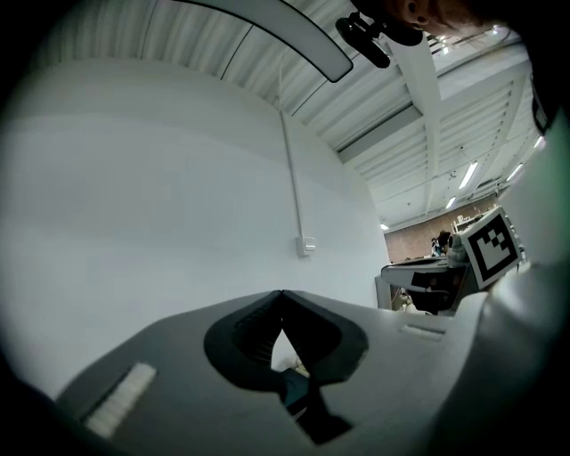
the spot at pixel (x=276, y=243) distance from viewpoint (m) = 0.54
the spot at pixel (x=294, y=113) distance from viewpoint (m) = 1.08
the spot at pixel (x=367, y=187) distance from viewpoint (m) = 2.13
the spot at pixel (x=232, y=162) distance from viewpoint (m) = 0.52
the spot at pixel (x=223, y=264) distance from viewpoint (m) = 0.39
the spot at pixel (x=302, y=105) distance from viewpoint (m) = 1.01
